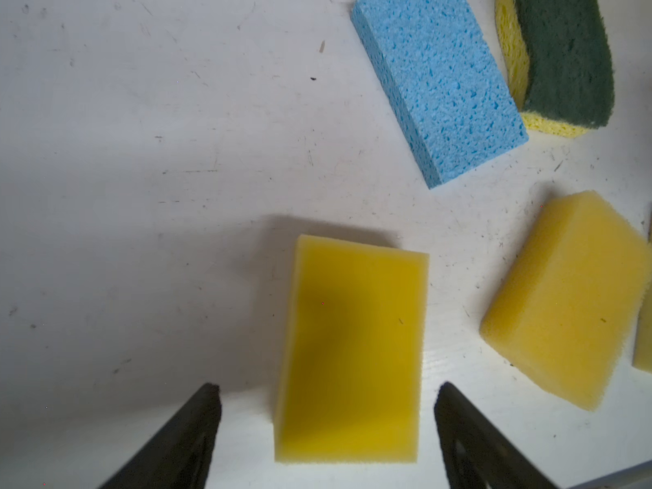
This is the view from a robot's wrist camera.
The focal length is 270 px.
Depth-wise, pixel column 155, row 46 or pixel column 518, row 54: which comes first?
pixel column 155, row 46
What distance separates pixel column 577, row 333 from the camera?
16.6 cm
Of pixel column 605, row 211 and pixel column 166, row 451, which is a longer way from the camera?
pixel column 605, row 211
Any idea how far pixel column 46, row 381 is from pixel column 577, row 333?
29.0 cm
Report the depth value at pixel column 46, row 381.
13.5 cm
